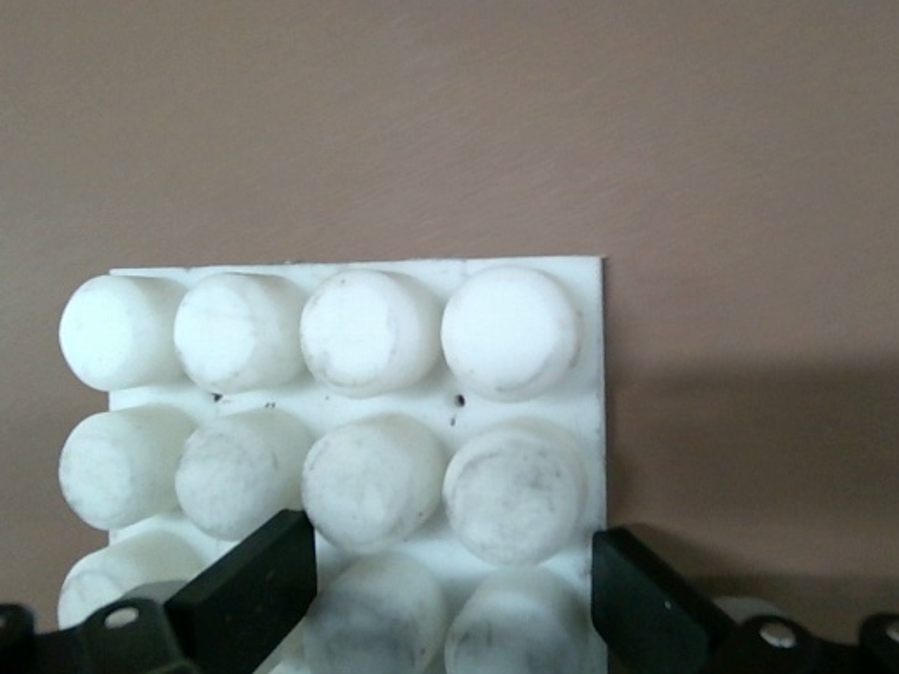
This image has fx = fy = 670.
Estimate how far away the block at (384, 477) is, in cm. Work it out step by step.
Actual size ≈ 12.2 cm
Opposite edges: (61, 477), (603, 477)
Size in pixels = 603 − 61 = 542 px
Depth = focal length × actual size ÷ size in pixels = 670 × 12.2 ÷ 542 = 15.1 cm
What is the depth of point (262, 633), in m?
0.12
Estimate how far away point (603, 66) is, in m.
0.15
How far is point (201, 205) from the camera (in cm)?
17.5
